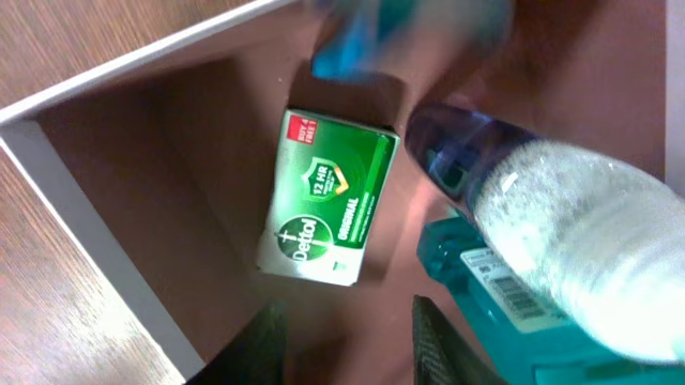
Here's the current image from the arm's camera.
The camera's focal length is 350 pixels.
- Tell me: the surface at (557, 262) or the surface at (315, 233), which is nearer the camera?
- The surface at (557, 262)
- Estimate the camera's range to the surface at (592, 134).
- Roughly 0.146 m
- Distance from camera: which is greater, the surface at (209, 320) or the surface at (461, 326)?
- The surface at (461, 326)
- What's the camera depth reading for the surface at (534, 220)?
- Roughly 0.097 m
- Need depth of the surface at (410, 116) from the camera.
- Roughly 0.189 m
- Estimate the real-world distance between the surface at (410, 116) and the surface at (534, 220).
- Roughly 0.106 m
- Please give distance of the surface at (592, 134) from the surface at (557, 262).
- Roughly 0.084 m
